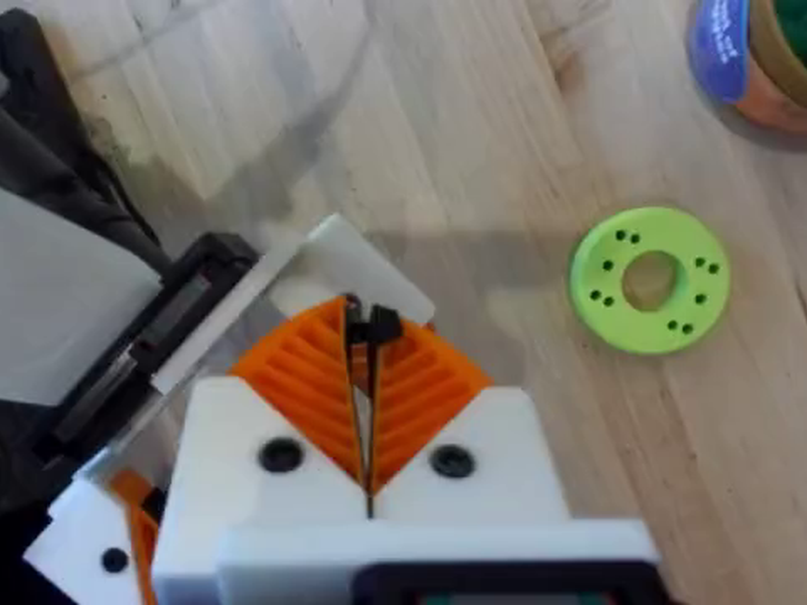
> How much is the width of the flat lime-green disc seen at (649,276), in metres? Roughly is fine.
0.09 m
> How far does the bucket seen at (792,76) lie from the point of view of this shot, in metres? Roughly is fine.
0.28 m
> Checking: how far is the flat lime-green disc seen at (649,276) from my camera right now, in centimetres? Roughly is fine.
38 cm
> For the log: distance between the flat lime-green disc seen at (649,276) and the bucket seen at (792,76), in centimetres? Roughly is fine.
13 cm
